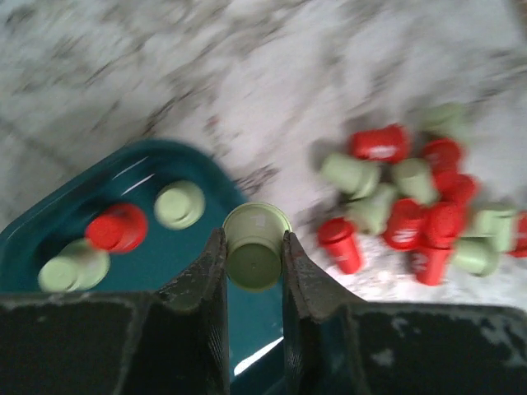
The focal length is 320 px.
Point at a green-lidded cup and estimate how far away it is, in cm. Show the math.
Location: (255, 226)
Endpoints: (227, 247), (281, 247)
Apparent size = 281 - 227 = 54 px
Actual size ≈ 2.1 cm
Distance = focal length · actual size / apparent size = 320 · 2.1 / 54 = 12.4 cm
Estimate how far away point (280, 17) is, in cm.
28.3
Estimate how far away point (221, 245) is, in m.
0.124
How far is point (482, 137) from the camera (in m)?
0.331
